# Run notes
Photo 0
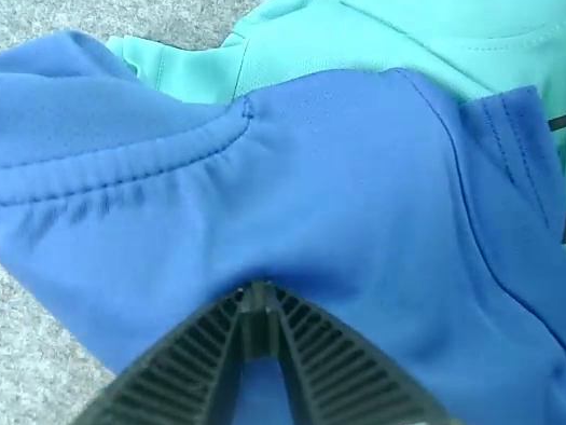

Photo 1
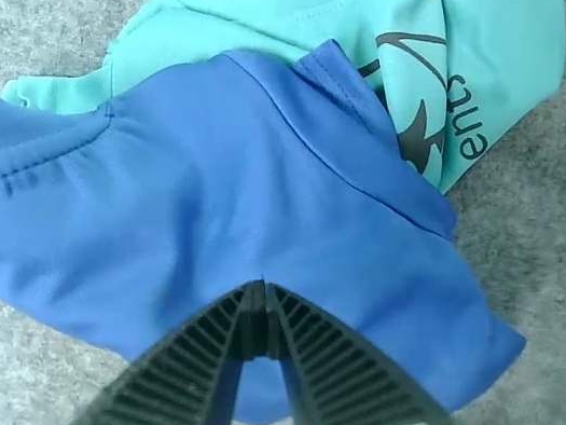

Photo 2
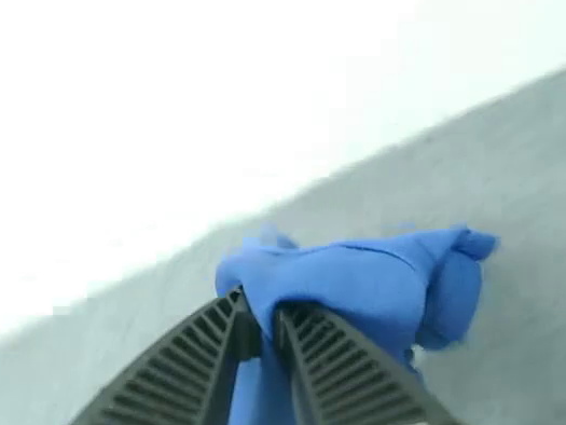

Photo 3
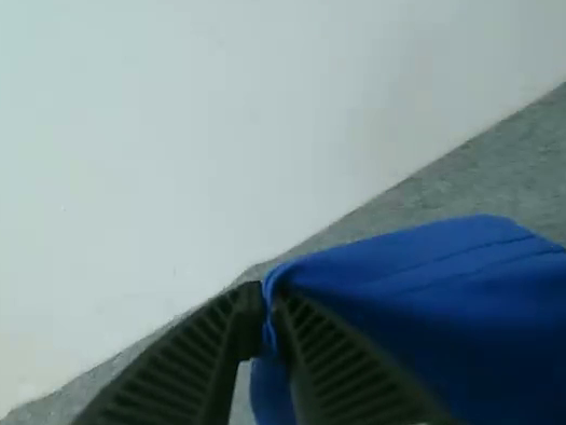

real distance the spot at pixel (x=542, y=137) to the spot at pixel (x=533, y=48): 10.3 centimetres
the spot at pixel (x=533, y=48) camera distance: 49.8 centimetres
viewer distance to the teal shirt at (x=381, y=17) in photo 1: 20.2 centimetres
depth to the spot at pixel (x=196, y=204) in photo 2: 56.0 centimetres
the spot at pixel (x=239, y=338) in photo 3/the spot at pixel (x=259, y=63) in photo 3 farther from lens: the spot at pixel (x=259, y=63) in photo 3
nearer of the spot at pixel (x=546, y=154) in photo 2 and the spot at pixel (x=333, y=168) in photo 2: the spot at pixel (x=546, y=154) in photo 2
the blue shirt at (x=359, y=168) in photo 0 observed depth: 14.5 centimetres
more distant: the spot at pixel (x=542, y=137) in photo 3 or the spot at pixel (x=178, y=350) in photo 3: the spot at pixel (x=542, y=137) in photo 3
